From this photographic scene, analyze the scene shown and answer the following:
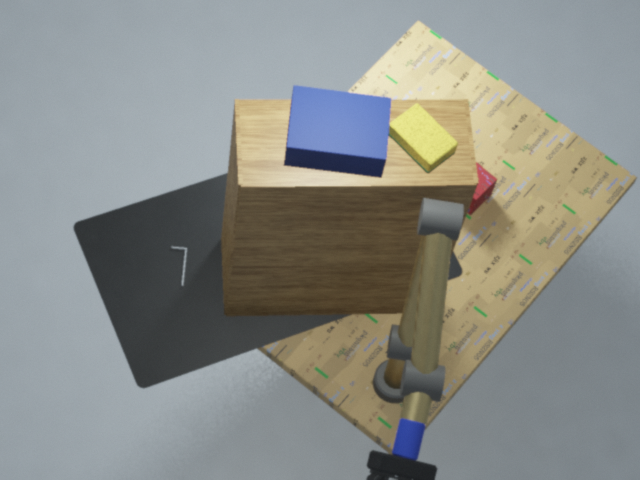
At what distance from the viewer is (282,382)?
395.5 centimetres

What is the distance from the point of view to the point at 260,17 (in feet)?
14.53

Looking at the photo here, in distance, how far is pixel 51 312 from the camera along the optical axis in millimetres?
3980

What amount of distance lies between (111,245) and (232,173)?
446mm

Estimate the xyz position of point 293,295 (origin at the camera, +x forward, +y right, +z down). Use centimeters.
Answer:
(316.7, -5.0, 10.5)

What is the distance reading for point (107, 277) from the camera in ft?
10.65

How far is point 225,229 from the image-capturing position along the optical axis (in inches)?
124.47

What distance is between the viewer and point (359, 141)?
2766 mm

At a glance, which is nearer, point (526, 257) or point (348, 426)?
point (526, 257)

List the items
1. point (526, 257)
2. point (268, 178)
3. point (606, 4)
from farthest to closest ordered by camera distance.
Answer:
point (606, 4) > point (526, 257) > point (268, 178)

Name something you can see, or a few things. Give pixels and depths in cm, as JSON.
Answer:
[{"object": "sponge", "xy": [422, 138], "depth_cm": 281.5}]

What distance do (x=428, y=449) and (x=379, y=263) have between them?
3.174 feet

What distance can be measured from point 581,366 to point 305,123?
152.2 centimetres

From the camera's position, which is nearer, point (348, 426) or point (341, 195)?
point (341, 195)

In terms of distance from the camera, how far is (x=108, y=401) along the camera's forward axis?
3.89 metres

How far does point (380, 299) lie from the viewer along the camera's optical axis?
3207 mm

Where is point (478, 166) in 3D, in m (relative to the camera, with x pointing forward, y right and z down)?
(3.365, 0.319, -0.148)

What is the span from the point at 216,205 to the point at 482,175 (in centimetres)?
53.7
